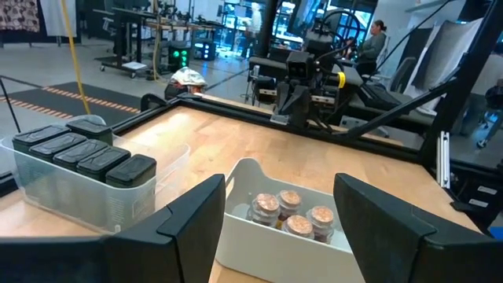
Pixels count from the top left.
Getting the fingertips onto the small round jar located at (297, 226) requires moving 39 mm to the right, 132 mm down and 143 mm forward.
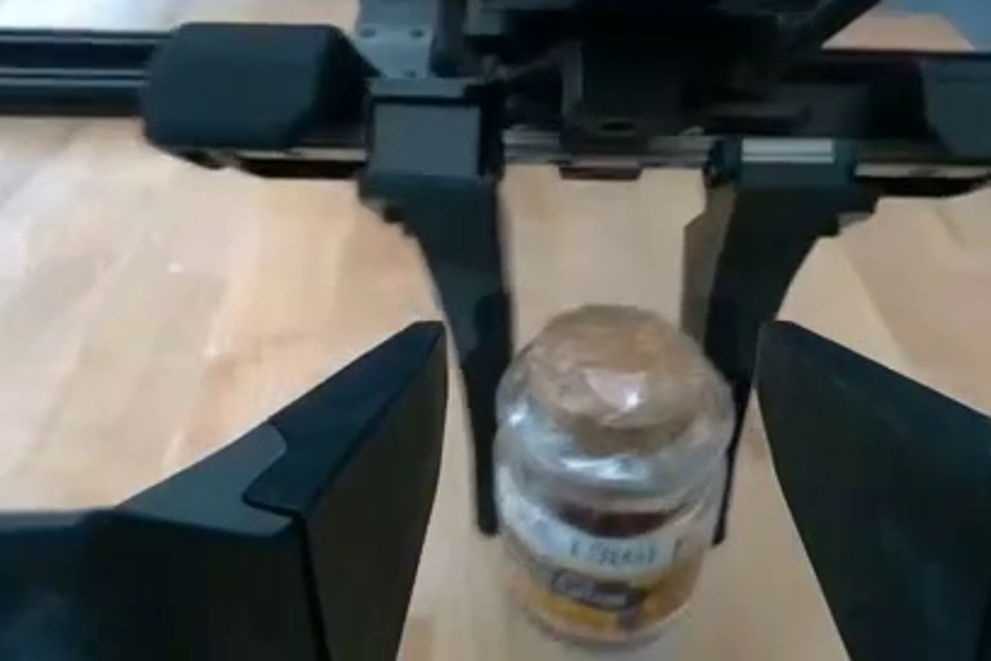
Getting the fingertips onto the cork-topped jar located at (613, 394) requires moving 4 mm to the right, 14 mm down and 16 mm forward.
